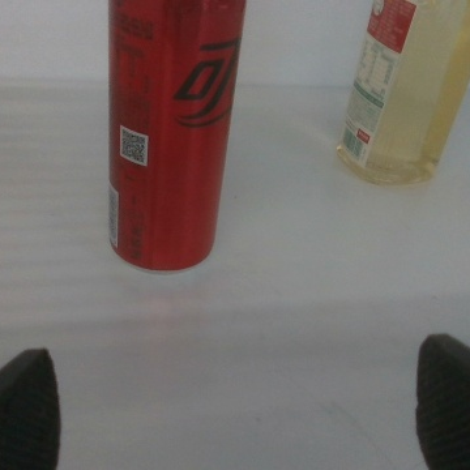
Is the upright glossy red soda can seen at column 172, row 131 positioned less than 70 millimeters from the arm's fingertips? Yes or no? no
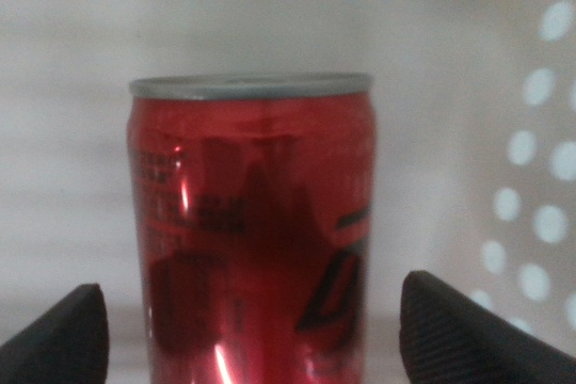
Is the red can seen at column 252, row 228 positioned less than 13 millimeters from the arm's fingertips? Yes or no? no
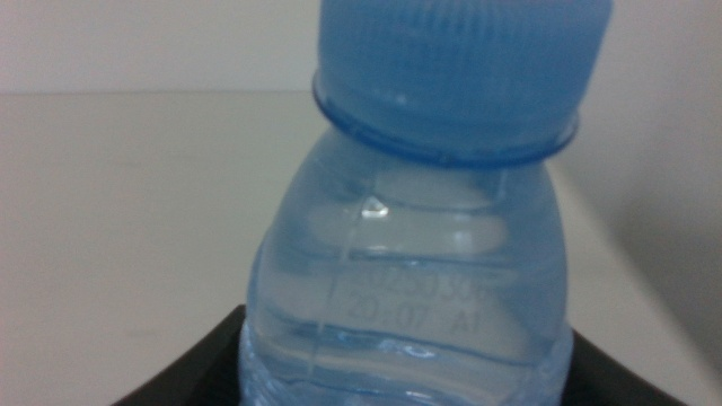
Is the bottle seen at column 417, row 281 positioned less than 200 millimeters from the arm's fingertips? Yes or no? yes
